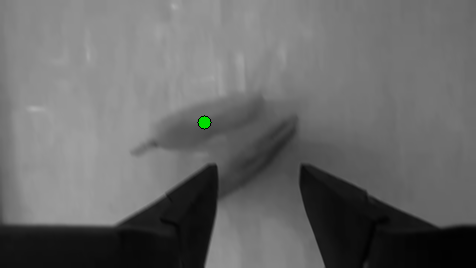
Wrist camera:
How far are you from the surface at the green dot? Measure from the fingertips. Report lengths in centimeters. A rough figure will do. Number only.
4

